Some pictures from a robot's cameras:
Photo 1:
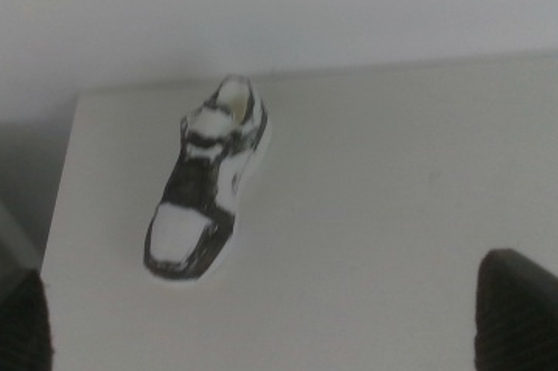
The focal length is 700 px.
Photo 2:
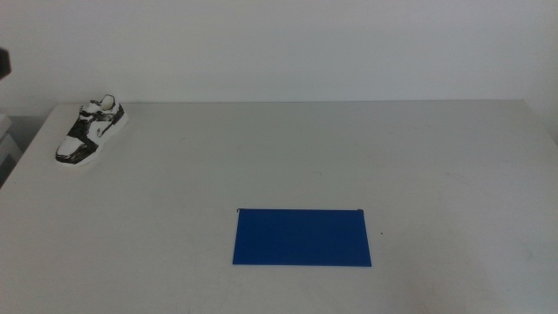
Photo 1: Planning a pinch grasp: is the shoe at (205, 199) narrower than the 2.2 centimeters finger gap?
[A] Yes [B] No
B
